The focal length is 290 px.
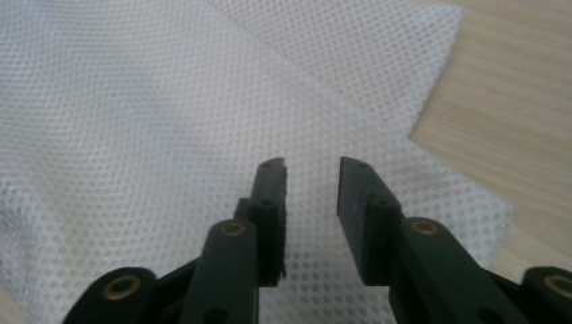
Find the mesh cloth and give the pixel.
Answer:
(135, 122)

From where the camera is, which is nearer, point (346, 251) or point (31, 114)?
point (346, 251)

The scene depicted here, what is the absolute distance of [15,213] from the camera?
4.58 inches

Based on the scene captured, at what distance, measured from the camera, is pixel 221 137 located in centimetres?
13.5

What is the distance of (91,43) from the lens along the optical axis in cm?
17.0

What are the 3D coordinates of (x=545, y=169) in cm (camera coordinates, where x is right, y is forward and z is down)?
(11.5, 12.9, 0.3)

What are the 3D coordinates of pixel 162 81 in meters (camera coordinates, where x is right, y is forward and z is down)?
(-0.067, 0.159, -0.044)

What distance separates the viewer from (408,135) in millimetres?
122

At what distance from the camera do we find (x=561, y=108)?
136mm

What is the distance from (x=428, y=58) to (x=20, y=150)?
7.89 inches

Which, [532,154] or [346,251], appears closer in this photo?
[346,251]

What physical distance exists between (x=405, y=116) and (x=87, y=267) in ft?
0.463

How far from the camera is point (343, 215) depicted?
0.093m

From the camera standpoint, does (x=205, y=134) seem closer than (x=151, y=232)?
No

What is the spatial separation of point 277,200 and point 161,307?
0.035m

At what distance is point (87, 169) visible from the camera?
12.9 cm

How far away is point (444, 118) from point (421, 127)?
0.013 meters

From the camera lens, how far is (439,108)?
14.1 cm
